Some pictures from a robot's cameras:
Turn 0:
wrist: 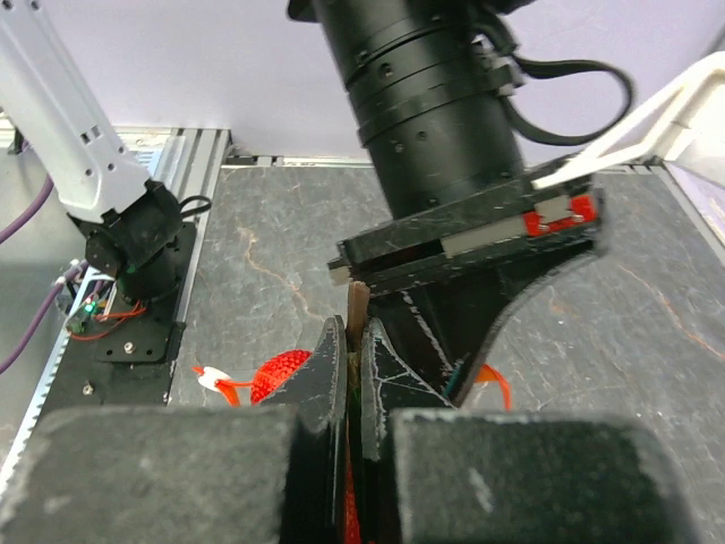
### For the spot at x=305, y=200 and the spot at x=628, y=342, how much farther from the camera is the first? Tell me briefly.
Roughly 11.2 centimetres farther from the camera.

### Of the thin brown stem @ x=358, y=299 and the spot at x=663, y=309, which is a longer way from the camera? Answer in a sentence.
The spot at x=663, y=309 is deeper.

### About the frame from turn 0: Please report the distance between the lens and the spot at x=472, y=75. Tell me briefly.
15.2 centimetres or so.

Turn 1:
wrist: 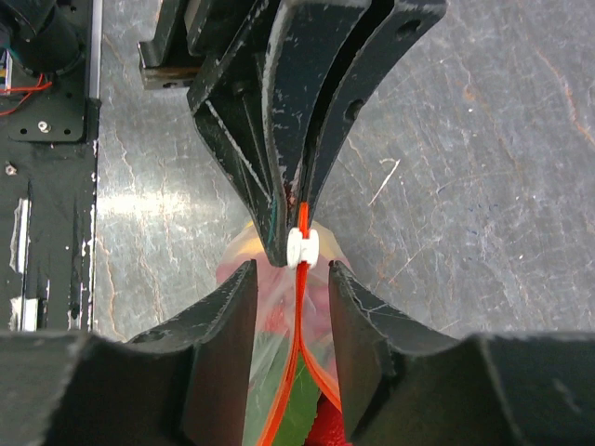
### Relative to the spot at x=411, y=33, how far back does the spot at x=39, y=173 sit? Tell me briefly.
25.8 centimetres.

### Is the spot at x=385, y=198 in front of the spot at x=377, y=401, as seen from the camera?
No

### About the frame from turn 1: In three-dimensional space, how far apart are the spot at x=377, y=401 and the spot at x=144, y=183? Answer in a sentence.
I get 36.7 centimetres.

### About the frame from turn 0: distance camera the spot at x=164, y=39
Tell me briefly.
59.0 centimetres or so.

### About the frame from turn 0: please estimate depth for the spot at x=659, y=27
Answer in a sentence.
The camera is 61.0 centimetres from the spot at x=659, y=27.

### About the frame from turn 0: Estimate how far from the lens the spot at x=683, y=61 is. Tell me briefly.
65.0 centimetres, roughly.

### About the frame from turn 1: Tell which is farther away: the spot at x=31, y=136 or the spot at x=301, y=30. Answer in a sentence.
That's the spot at x=31, y=136.

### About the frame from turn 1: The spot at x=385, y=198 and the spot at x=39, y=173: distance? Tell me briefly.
Looks like 36.4 centimetres.

